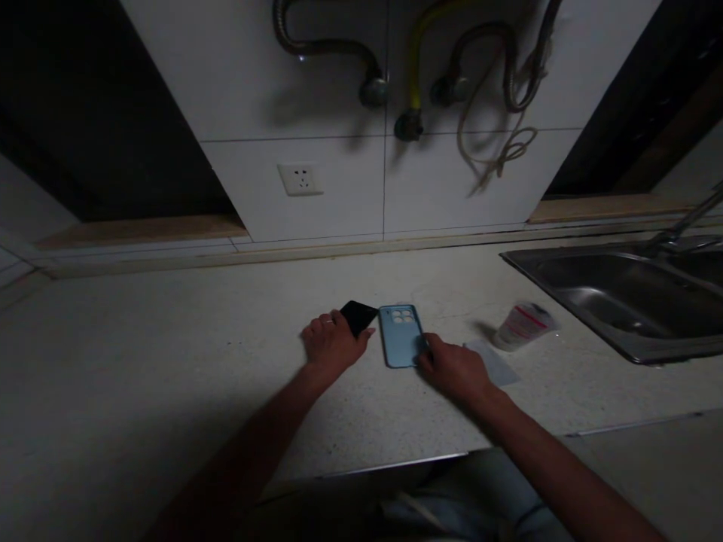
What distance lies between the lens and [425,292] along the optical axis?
0.57m

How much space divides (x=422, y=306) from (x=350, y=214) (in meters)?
0.36

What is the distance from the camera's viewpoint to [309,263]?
2.214 ft

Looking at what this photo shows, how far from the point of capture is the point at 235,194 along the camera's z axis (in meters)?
0.56

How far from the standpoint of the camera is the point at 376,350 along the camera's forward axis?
1.378ft

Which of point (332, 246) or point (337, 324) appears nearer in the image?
point (337, 324)

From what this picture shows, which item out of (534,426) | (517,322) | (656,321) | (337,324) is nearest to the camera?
(534,426)

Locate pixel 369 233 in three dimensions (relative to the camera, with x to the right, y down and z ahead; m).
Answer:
(0.024, -0.145, 0.678)

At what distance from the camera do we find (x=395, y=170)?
0.55 m

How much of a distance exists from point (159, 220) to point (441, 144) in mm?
778

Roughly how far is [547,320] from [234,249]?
0.73m

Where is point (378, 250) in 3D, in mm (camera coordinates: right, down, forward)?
(53, -83, 710)

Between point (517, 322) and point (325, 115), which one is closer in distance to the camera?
point (517, 322)

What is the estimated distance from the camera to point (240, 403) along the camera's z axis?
1.189 ft

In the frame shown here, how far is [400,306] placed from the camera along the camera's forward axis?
1.666 ft

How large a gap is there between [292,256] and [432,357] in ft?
1.66

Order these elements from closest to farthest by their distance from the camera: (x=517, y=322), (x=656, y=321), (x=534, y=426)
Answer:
(x=534, y=426)
(x=517, y=322)
(x=656, y=321)

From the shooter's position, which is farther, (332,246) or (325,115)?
(332,246)

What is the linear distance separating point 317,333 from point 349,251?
0.36 metres

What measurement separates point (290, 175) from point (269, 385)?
0.55m

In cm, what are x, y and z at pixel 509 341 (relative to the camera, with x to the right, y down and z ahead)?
(25.2, 15.9, 39.0)

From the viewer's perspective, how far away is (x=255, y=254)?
0.67 m

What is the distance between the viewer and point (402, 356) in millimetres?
407
